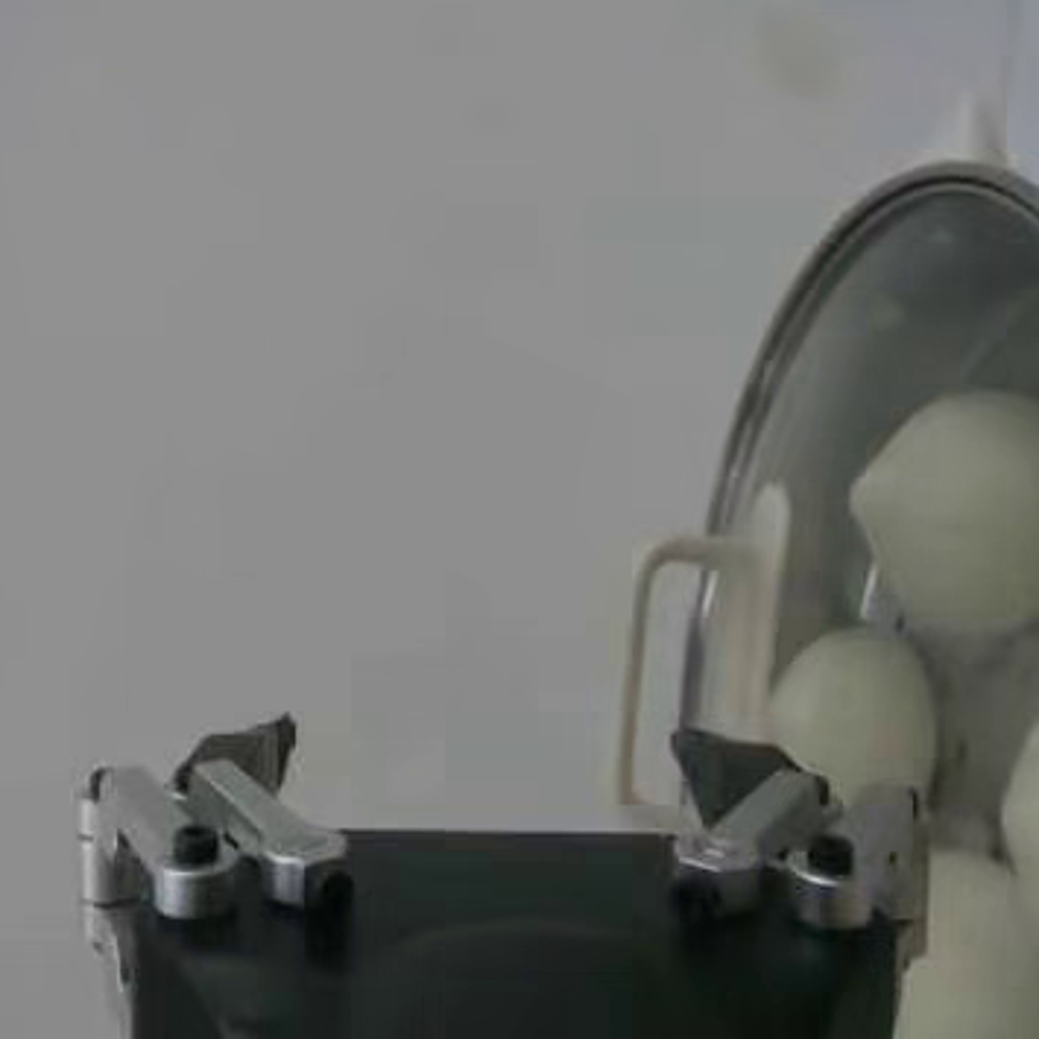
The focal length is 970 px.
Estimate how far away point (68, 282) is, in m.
0.57
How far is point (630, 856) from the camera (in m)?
0.17
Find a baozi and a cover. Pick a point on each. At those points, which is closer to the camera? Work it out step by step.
Baozi: at (973, 504), depth ≈ 29.0 cm
Cover: at (812, 373), depth ≈ 36.1 cm
Compare the depths: 29.0 < 36.1
Closer: baozi
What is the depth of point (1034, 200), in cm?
21.1
